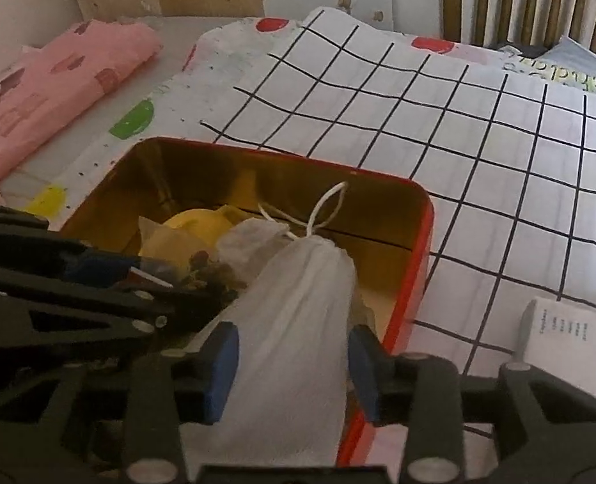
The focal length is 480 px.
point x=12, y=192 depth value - 0.377 meters
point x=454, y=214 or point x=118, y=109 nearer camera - point x=454, y=214
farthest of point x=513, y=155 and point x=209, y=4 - point x=209, y=4
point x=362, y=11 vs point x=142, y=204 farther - point x=362, y=11
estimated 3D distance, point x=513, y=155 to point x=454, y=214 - 0.080 meters
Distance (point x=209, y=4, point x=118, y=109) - 0.223 meters
